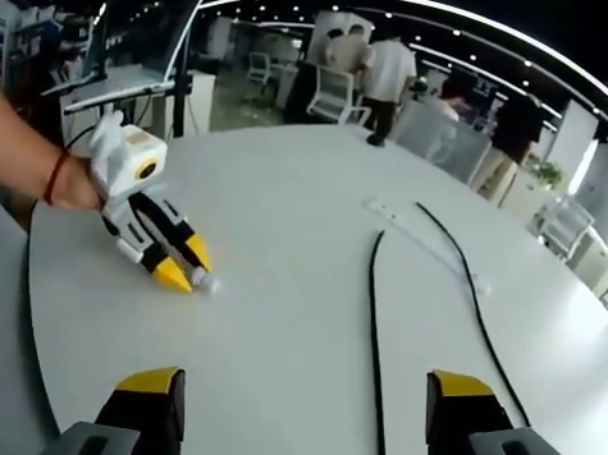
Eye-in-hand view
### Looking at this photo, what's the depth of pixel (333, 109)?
2.586 m

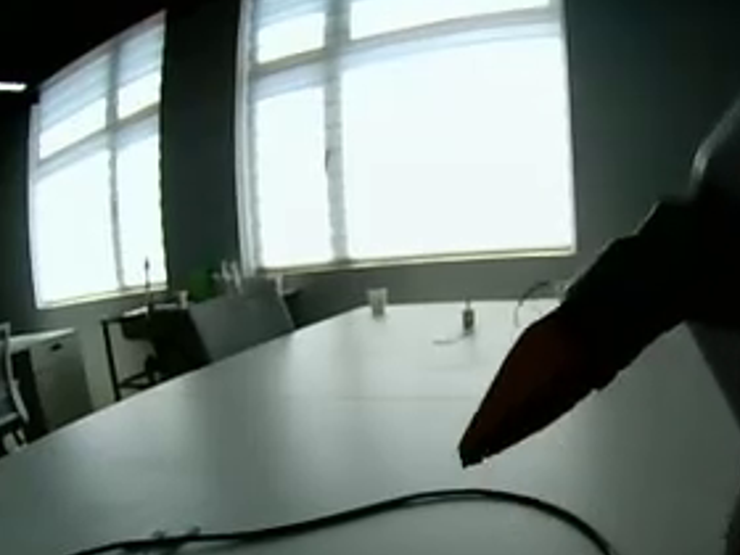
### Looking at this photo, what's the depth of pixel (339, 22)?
2.849 m

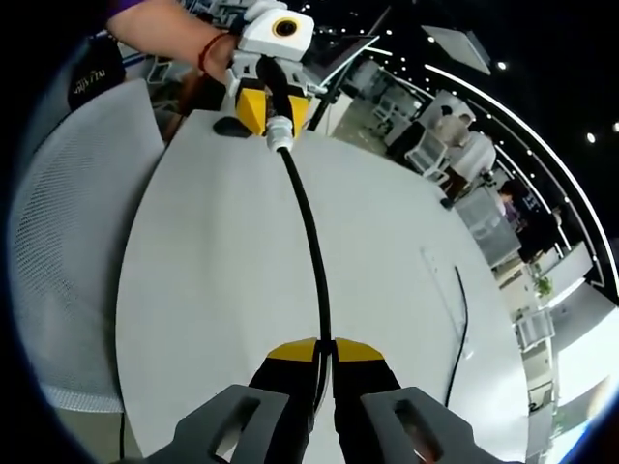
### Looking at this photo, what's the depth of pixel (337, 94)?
0.601 m

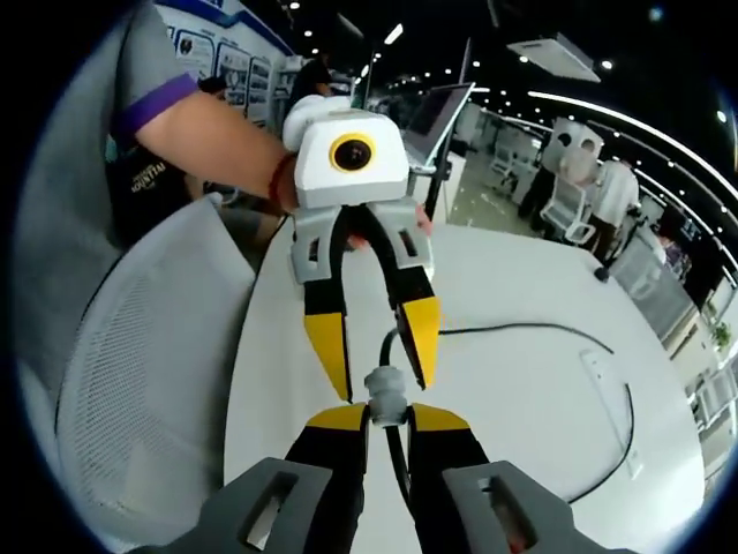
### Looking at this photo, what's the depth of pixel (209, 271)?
0.278 m

